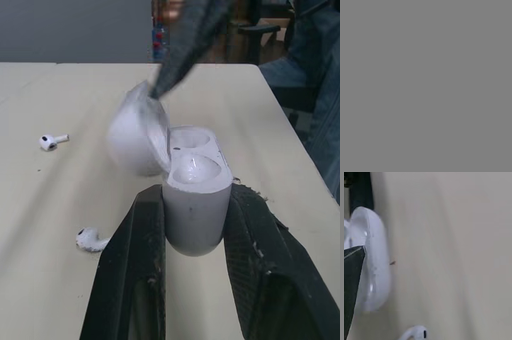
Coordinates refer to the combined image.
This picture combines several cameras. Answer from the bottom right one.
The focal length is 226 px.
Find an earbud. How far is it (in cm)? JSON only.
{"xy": [419, 335], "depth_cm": 20.9}
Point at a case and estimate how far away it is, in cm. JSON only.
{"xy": [364, 263], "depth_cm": 10.3}
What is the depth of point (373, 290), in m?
0.100
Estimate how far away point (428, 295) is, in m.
0.229
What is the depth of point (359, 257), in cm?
9.4
